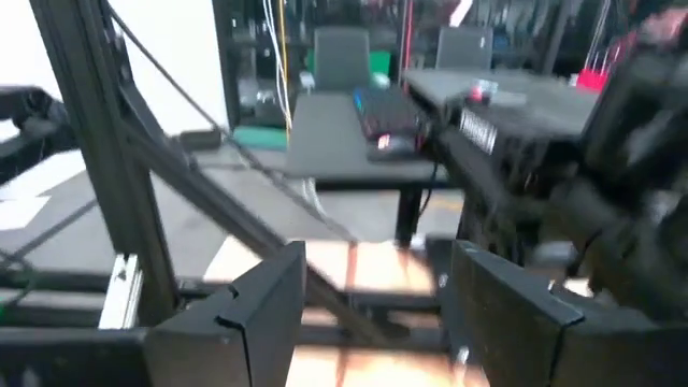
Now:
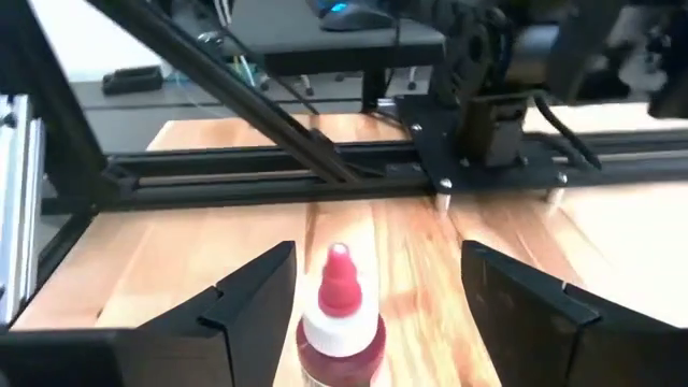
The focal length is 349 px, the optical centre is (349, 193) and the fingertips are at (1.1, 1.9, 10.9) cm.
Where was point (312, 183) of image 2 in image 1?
[341, 336]
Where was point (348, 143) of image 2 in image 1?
[378, 292]
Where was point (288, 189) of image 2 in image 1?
[321, 340]
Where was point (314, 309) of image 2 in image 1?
out of view
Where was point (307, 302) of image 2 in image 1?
out of view
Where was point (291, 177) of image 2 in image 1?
[324, 328]
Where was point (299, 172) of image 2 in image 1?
[330, 323]
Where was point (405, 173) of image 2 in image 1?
[427, 336]
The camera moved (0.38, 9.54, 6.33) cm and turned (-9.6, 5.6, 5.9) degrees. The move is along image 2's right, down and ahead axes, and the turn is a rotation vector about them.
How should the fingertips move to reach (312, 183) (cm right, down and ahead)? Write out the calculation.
Same point in image 1: (341, 336)
Lens distortion: small
Corrected for the turn = (341, 336) rotated by (9.6, -5.6, -5.9) degrees = (319, 274)
Shift in y = 274 - 183 = 91 px
Pixels from centre = 274 - 193 = 81 px
Depth = (focal length * move down - pixels from centre * move ahead) / shift = (349 * 9.54 - 81 * 6.33) / 91 = (3329.46 - 512.73) / 91 = 2816.73 / 91 = 31.0 cm
Right of the camera = (x - centre x) * depth / focal length = (312 - 349) * 31.0 / 349 = -3.3 cm
Down from the camera = (y - centre y) * depth / focal length = (183 - 193) * 31.0 / 349 = -0.9 cm
From the fingertips = (right, down, depth) - fingertips = (-3.3, -0.9, 31.0) - (1.1, 1.9, 10.9) = (-4.4, -2.8, 20.1) cm
Between the fingers? no
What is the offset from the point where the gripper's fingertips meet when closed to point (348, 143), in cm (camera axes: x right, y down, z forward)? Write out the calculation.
Same point in image 1: (378, 292)
Lens distortion: small
Corrected for the turn = (378, 292) rotated by (9.6, -5.6, -5.9) degrees = (350, 229)
Shift in y = 229 - 143 = 86 px
Pixels from centre = 229 - 193 = 36 px
Depth = (focal length * move down - pixels from centre * move ahead) / shift = (349 * 9.54 - 36 * 6.33) / 86 = (3329.46 - 227.88) / 86 = 3101.58 / 86 = 36.1 cm
Right of the camera = (x - centre x) * depth / focal length = (348 - 349) * 36.1 / 349 = -0.1 cm
Down from the camera = (y - centre y) * depth / focal length = (143 - 193) * 36.1 / 349 = -5.2 cm
From the fingertips = (right, down, depth) - fingertips = (-0.1, -5.2, 36.1) - (1.1, 1.9, 10.9) = (-1.2, -7.1, 25.2) cm
Between the fingers? no
